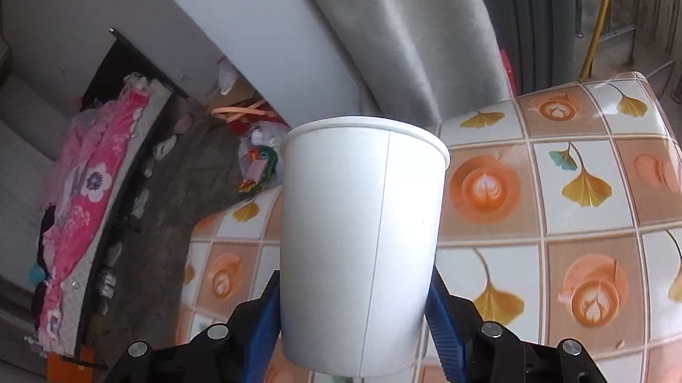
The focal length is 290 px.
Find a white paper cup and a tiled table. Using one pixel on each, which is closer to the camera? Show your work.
White paper cup: at (360, 242), depth ≈ 8.7 cm
Tiled table: at (590, 252), depth ≈ 17.0 cm
Compare the depths: 8.7 < 17.0
Closer: white paper cup
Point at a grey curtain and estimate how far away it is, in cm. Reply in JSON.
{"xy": [402, 12], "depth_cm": 43.0}
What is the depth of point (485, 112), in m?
0.276
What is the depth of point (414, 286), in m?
0.093
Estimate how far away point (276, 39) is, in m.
0.574
